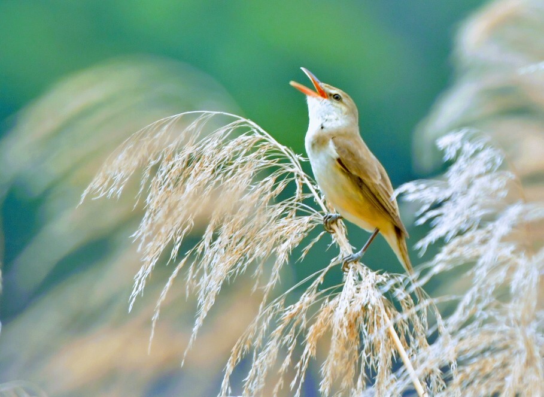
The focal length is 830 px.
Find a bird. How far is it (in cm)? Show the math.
Location: (350, 170)
Endpoints: (302, 67), (421, 299)
Size in the image = √((421 − 302)² + (299 − 67)²) = 261 px
Physical size ≈ 17.3 cm
Distance from the camera = focal length × physical size / size in the image = 830 × 17.3 / 261 = 55.0 cm
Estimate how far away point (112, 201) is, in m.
0.604
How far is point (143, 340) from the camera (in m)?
0.604
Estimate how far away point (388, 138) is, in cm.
63.0
